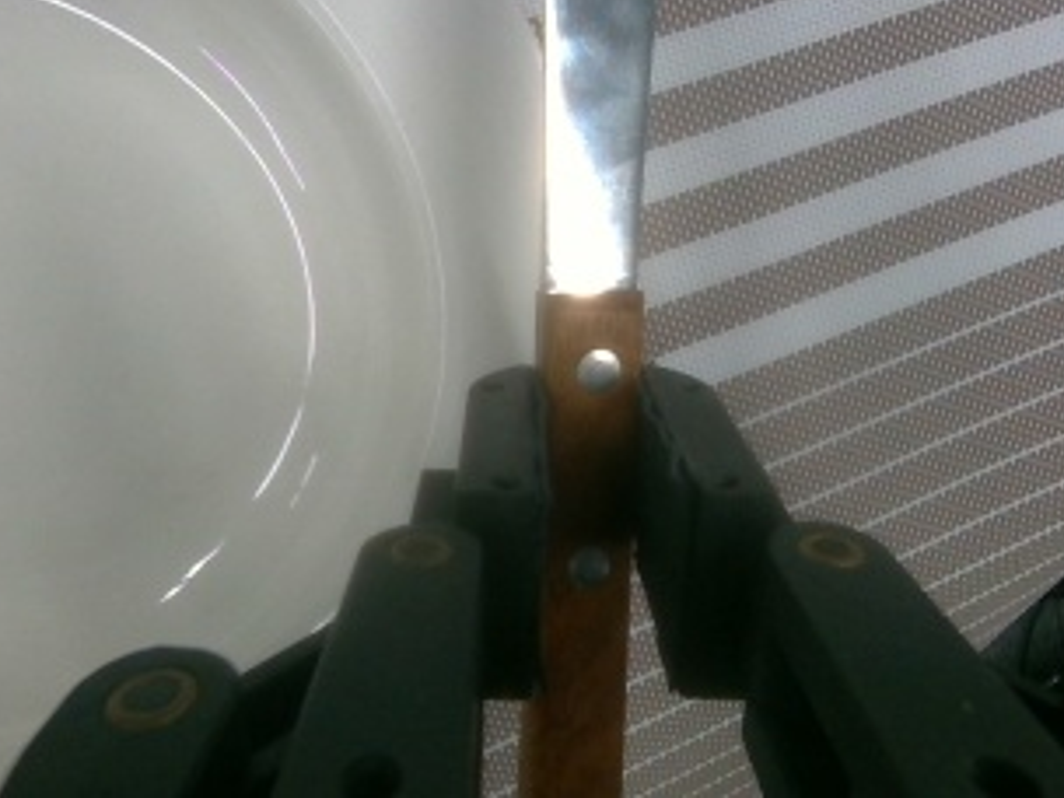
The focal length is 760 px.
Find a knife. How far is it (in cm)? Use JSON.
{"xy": [593, 663], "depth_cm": 9.2}
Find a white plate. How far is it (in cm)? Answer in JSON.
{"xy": [159, 194], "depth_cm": 14.8}
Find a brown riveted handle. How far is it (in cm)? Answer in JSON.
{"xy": [575, 712], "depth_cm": 9.2}
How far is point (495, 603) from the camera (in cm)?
7.3
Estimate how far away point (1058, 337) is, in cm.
21.4
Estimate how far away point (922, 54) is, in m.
0.191
